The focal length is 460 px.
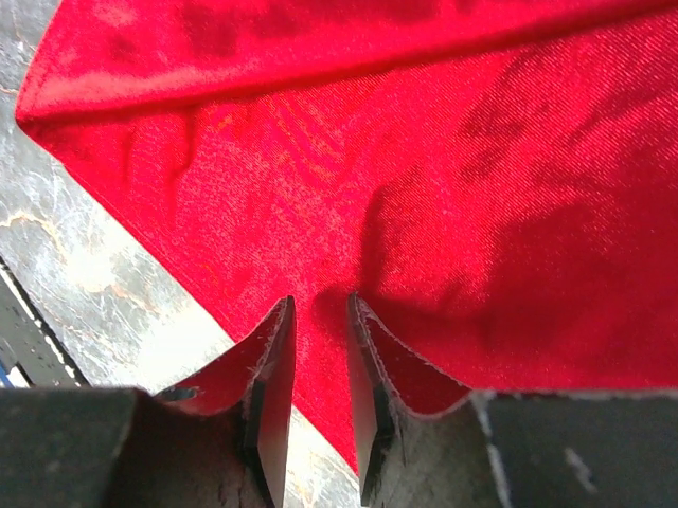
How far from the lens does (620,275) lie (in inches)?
4.69

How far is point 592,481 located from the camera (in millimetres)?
31

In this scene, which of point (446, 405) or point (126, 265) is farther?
point (126, 265)

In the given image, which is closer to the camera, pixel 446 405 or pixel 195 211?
pixel 446 405

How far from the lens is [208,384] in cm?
7.8

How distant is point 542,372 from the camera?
0.439 feet

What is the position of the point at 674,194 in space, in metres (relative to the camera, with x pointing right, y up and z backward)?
(0.080, 0.014, -0.111)

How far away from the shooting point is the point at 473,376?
0.142 m

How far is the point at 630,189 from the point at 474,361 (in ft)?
0.208

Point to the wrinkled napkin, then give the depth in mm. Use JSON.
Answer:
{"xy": [515, 159], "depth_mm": 122}

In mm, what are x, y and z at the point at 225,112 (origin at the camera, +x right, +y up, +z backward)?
(-40, 49, -158)

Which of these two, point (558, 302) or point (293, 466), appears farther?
point (293, 466)

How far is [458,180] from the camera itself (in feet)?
0.424

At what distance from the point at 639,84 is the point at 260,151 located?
0.108 metres

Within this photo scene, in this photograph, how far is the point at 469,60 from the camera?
12.2cm

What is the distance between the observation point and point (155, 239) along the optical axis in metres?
0.181

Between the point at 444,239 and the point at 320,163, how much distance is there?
1.81 inches

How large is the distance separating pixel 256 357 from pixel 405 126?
0.079 m
